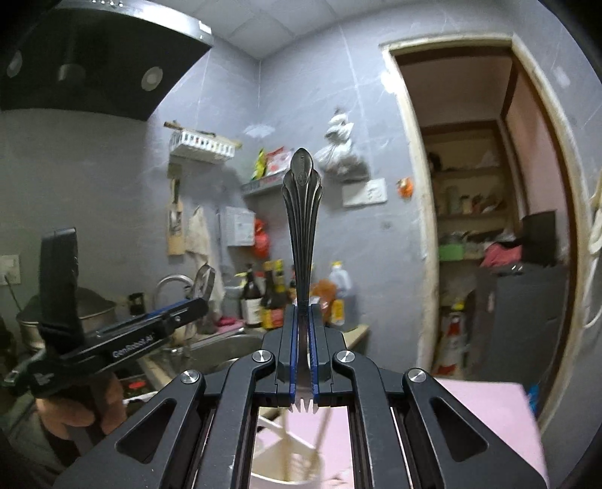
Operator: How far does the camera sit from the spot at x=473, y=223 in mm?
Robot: around 1499 millimeters
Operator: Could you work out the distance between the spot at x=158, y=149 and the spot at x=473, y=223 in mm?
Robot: around 2129 millimeters
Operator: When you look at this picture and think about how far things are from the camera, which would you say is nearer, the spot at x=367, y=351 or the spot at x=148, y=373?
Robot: the spot at x=148, y=373
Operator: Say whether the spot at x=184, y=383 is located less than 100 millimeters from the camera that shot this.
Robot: yes
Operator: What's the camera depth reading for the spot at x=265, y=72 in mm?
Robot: around 1071 millimeters
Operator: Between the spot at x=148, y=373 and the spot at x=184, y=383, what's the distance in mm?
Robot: around 470 millimeters
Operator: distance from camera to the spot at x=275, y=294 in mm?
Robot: around 833 millimeters
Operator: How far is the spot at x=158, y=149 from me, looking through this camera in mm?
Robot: around 675 millimeters
